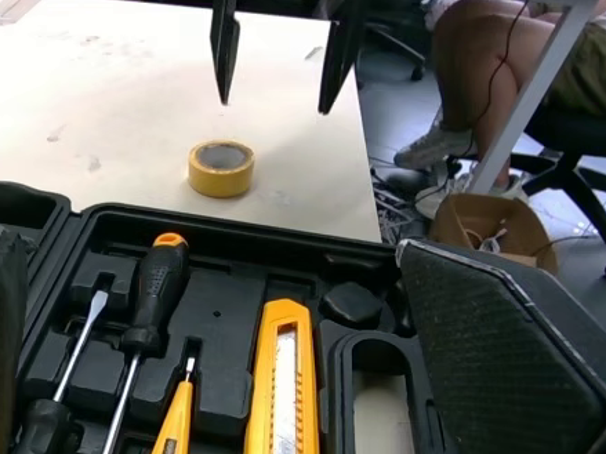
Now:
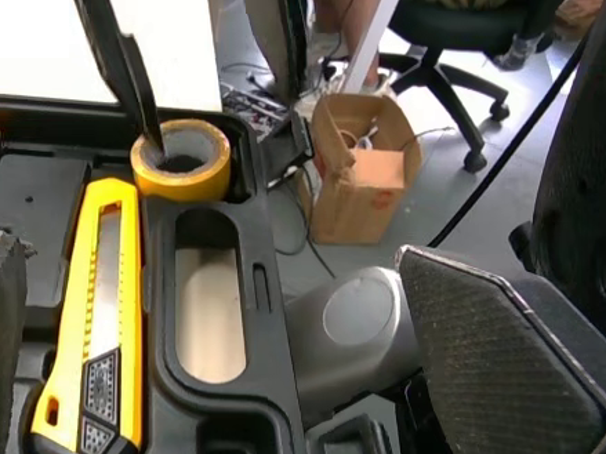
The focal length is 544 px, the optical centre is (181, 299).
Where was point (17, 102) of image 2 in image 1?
[202, 222]
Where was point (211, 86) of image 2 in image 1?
[370, 212]
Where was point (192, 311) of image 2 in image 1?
[361, 434]
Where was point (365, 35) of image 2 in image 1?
[498, 137]
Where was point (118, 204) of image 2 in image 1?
[293, 325]
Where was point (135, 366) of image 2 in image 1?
out of view
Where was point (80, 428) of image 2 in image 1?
out of view
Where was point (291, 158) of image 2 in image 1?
hidden
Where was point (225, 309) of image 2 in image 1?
[392, 437]
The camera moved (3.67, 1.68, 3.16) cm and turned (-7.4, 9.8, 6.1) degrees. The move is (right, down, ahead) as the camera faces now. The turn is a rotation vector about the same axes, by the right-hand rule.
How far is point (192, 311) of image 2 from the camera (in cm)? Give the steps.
Same point in image 1: (361, 434)
Lens distortion: small
Corrected for the turn = (361, 434) rotated by (7.4, -9.8, -6.1) degrees = (269, 344)
Shift in x = 269 - 192 = 77 px
Pixels from centre = 269 - 181 = 88 px
Depth = (focal length * move right - pixels from centre * move ahead) / shift = (544 * 3.67 - 88 * 3.16) / 77 = (1996.48 - 278.08) / 77 = 1718.4 / 77 = 22.3 cm
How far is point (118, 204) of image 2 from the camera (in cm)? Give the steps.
Same point in image 1: (293, 325)
Lens distortion: small
Corrected for the turn = (293, 325) rotated by (7.4, -9.8, -6.1) degrees = (197, 248)
Shift in x = 197 - 118 = 79 px
Pixels from centre = 197 - 181 = 16 px
Depth = (focal length * move right - pixels from centre * move ahead) / shift = (544 * 3.67 - 16 * 3.16) / 79 = (1996.48 - 50.56) / 79 = 1945.92 / 79 = 24.6 cm
